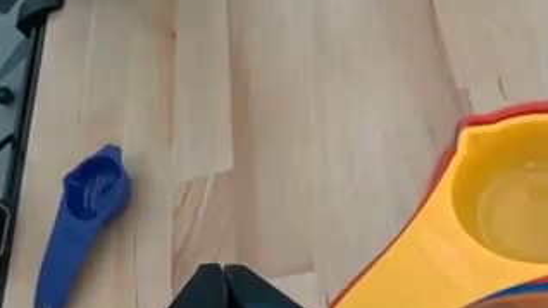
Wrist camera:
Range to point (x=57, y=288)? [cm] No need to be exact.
roughly 36 centimetres
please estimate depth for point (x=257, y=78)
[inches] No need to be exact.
roughly 16 inches
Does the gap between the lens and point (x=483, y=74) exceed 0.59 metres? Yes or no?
no
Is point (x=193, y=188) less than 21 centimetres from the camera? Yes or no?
no
